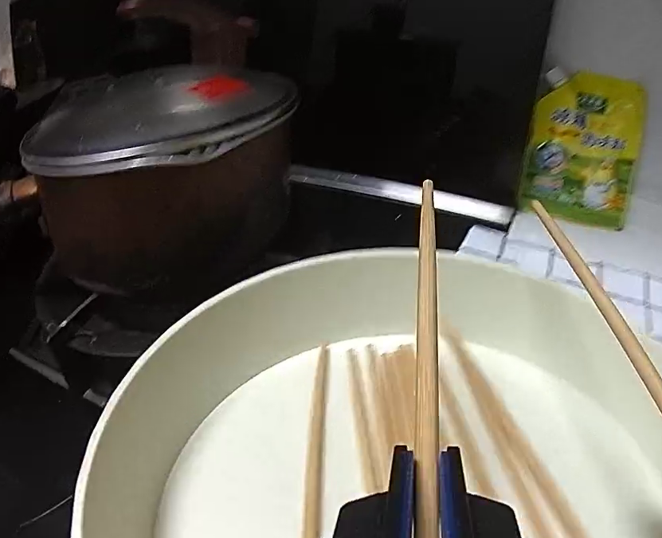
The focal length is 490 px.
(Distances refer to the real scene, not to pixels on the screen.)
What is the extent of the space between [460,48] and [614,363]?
34.1cm

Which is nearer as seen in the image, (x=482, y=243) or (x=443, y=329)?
(x=443, y=329)

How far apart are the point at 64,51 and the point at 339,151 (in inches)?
19.92

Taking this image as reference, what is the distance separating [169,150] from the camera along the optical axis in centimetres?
23.8

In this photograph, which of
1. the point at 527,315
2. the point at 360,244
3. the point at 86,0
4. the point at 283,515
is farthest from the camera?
the point at 86,0

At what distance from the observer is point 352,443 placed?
0.237 meters

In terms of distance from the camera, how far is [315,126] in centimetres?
55.2

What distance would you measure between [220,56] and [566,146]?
0.371m

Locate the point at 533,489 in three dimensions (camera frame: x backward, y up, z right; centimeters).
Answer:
(-20.6, -10.7, 9.7)

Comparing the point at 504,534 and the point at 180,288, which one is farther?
the point at 180,288

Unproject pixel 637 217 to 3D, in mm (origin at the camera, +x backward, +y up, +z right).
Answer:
(-494, 72, 356)

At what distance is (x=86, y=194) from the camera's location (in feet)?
0.813

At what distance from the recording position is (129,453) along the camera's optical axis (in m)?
0.191

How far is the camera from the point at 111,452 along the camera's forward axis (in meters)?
0.179

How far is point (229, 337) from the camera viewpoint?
0.257m

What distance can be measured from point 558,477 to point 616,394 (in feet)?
0.213

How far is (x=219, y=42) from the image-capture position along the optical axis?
322 mm

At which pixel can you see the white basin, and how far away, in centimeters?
(124, 442), 18.9 centimeters
